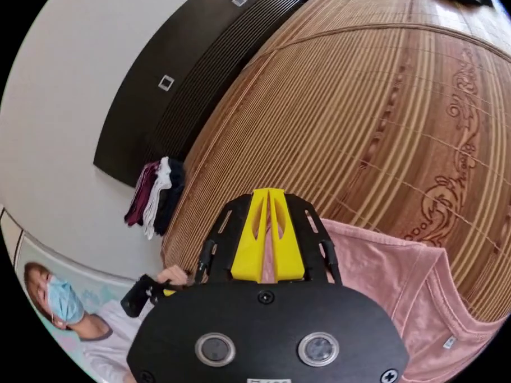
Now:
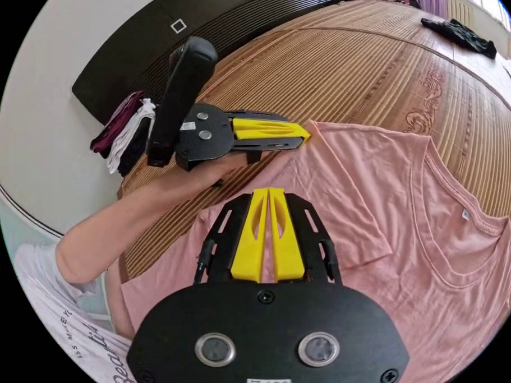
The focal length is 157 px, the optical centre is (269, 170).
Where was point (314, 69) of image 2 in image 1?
[297, 118]
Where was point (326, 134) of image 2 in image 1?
hidden
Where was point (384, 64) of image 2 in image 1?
[386, 84]
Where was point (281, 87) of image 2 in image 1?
[264, 155]
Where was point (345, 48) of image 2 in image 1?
[331, 67]
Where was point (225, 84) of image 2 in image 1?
[219, 145]
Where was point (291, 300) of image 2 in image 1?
on the gripper
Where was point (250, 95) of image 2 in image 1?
[238, 165]
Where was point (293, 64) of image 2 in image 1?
[275, 112]
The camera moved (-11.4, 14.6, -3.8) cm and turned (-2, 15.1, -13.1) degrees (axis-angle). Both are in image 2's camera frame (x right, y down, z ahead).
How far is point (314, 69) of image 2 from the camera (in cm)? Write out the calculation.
In image 1: (297, 118)
Lens distortion: too large to triangulate
Depth by eye ≈ 33.8 cm
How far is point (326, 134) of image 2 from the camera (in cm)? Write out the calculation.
In image 1: hidden, so can't triangulate
Depth by eye ≈ 23.9 cm
